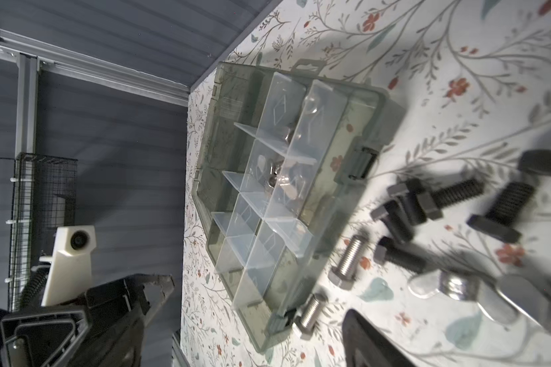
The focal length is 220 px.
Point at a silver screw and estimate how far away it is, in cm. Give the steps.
Pixel: (341, 274)
Endpoints: (338, 286), (353, 236)
Span in pixels = sqrt((353 - 338)**2 + (286 - 236)**2) = 52 px
Physical span ~ 4.8 cm
Distance = focal length * physical span / span in pixels = 220 * 4.8 / 52 = 20.3 cm
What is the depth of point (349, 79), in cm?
24.0
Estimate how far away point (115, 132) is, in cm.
63.9
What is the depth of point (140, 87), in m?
0.658
